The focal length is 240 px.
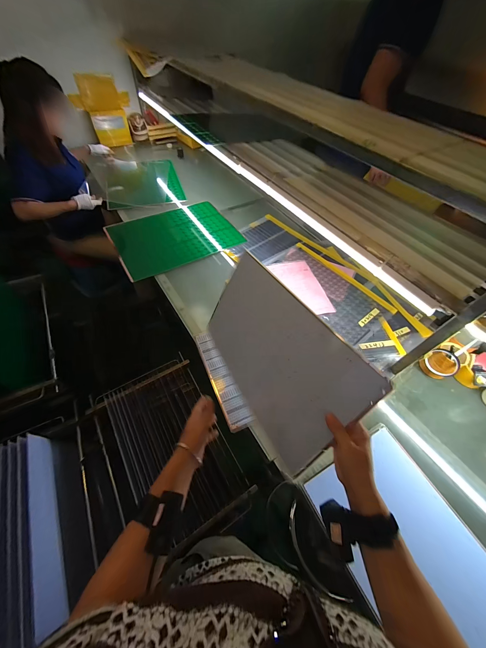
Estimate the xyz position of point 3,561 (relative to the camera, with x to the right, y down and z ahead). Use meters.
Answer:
(-0.559, 0.553, 0.554)

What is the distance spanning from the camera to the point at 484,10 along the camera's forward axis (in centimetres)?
124.7

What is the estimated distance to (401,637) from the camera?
0.954 ft

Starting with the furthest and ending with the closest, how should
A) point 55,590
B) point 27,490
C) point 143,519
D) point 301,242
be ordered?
point 301,242
point 27,490
point 55,590
point 143,519

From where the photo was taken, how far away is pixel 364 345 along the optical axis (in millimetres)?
825

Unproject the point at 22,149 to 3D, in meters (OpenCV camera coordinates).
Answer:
(-0.929, -0.736, 1.004)

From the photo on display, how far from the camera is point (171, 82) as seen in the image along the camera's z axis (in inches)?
56.26

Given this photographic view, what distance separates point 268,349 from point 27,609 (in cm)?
75.7

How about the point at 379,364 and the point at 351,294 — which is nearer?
the point at 379,364

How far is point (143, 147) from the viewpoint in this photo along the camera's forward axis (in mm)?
1706

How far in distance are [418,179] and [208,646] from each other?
73.7 cm

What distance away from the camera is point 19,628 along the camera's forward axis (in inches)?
19.16

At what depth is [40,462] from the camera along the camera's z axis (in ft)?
2.321

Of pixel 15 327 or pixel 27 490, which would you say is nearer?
pixel 27 490

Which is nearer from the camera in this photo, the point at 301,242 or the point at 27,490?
the point at 27,490

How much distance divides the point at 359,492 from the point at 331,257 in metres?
0.959

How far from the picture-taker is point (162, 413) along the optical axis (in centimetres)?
81.1

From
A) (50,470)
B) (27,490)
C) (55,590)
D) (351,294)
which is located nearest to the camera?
(55,590)

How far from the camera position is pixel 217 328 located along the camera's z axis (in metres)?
0.738

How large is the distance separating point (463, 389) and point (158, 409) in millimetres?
1011

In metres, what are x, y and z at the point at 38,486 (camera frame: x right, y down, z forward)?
(-0.568, 0.450, 0.661)

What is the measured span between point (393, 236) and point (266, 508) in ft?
3.882

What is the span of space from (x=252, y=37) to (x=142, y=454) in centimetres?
227.8
